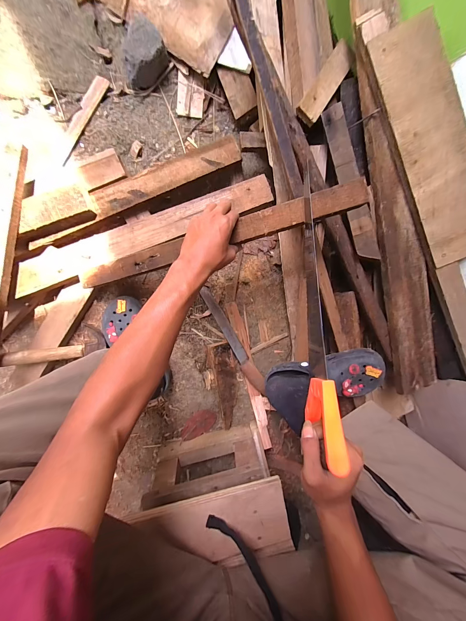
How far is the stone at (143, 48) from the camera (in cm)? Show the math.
Endpoints: (138, 15), (151, 87)
True span ≈ 17.0 cm
Apparent span = √((151 − 138)² + (87 − 15)²) = 73 px
Focal length ≈ 250 px
Depth = focal length × true span ÷ apparent span = 250 × 17.0 ÷ 73 = 58.2 cm
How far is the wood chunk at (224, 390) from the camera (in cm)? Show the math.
Endpoints: (210, 346), (230, 428)
True span ≈ 22.3 cm
Apparent span = √((230 − 210)² + (428 − 346)²) = 84 px
Depth = focal length × true span ÷ apparent span = 250 × 22.3 ÷ 84 = 66.4 cm
